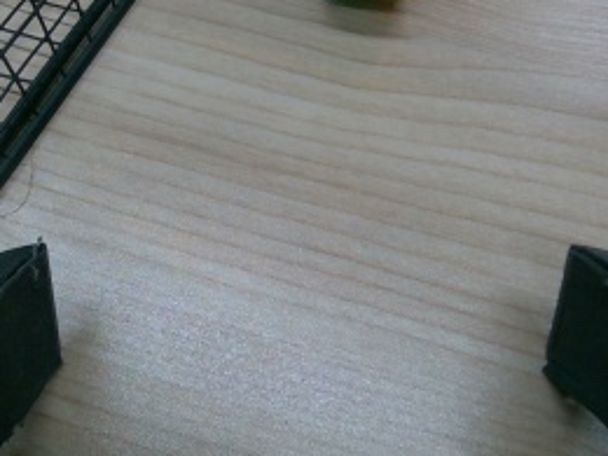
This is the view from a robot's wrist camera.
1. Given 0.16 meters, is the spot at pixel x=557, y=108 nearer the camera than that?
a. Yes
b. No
a.
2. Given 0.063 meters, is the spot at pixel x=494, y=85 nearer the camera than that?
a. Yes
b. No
b.
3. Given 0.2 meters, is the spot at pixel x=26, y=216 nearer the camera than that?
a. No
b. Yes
b.
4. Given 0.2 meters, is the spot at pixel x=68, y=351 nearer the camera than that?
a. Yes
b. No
a.
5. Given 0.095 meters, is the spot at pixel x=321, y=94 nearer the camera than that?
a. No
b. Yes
a.
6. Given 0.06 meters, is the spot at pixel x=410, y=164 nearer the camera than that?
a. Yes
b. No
b.
